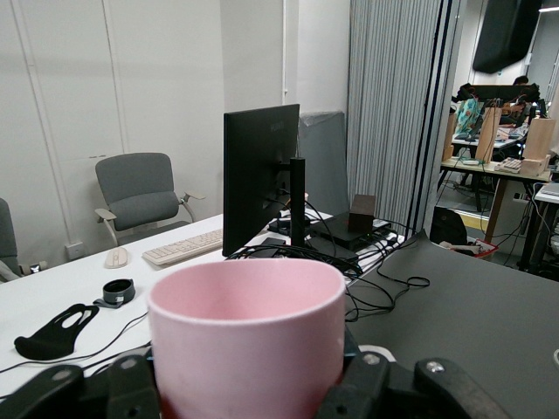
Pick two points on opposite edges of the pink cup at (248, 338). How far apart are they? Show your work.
True span ≈ 6.4 cm
Edges: (152, 338), (343, 338)
Span in the image = 343 - 152 = 191 px
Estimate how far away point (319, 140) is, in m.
2.373
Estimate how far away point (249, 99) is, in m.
2.413
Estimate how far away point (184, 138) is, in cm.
242.4
